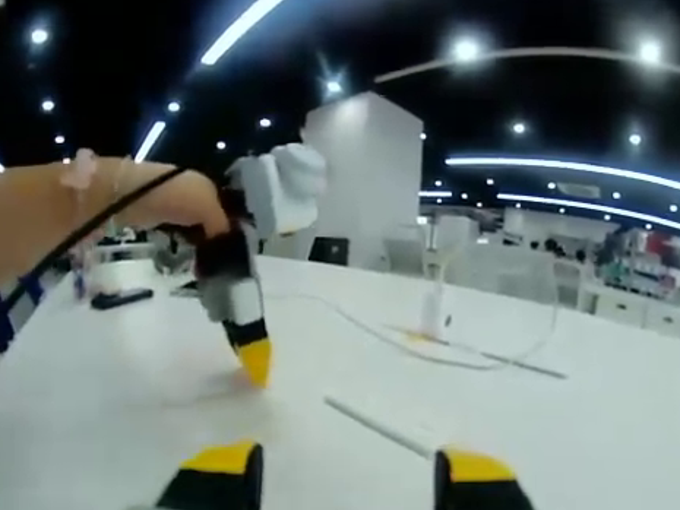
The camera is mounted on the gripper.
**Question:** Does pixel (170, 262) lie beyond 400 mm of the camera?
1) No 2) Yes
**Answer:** 2)

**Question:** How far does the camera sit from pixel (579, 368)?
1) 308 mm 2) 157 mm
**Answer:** 1)

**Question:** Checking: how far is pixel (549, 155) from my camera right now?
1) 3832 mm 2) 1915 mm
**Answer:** 1)

